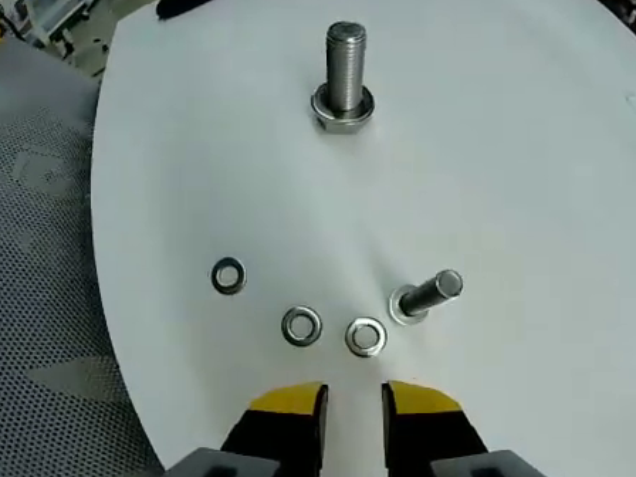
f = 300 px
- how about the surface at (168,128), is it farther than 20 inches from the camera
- no
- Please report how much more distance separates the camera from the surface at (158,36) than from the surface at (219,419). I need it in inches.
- 4.7 inches
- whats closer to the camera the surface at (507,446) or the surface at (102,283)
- the surface at (507,446)
